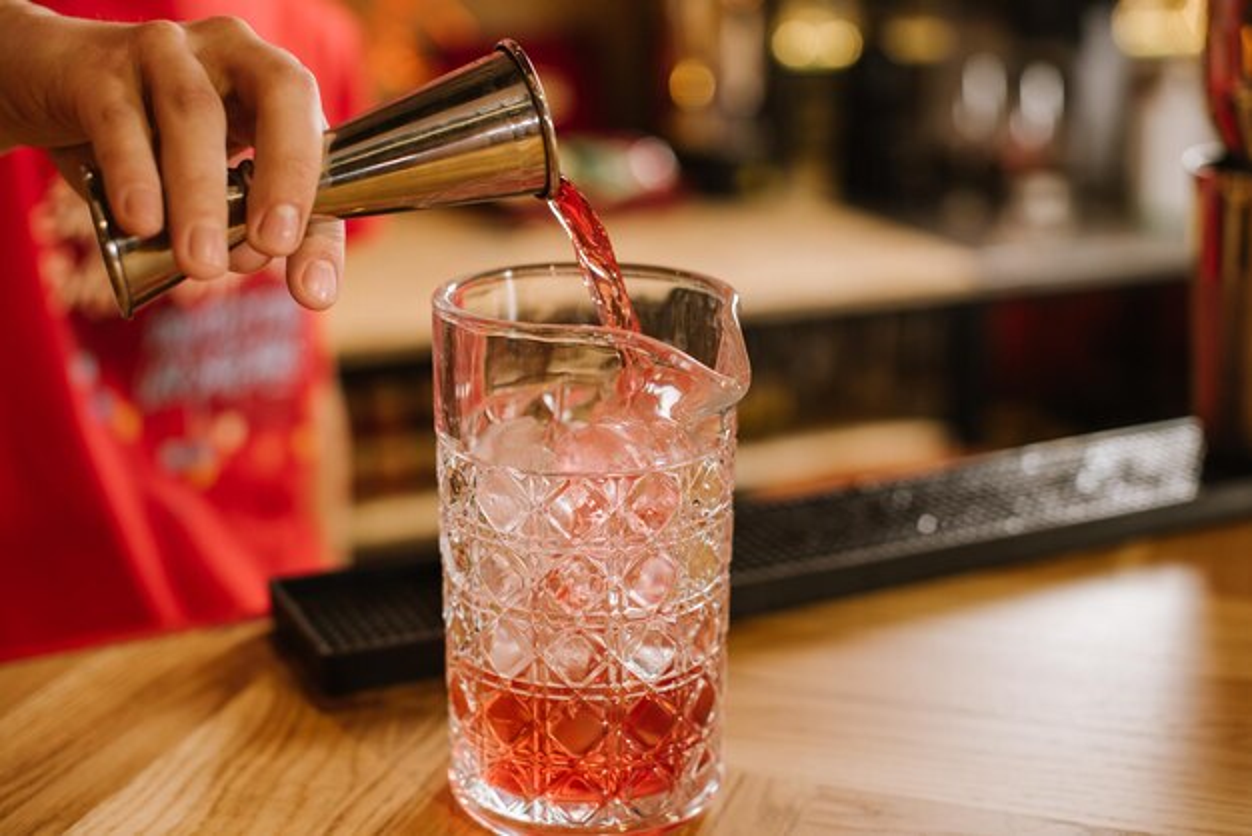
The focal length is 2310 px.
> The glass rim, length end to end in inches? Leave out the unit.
3.5
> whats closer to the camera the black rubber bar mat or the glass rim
glass rim
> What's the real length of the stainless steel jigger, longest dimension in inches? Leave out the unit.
5.3
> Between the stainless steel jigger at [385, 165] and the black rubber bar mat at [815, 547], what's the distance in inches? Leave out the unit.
11.2
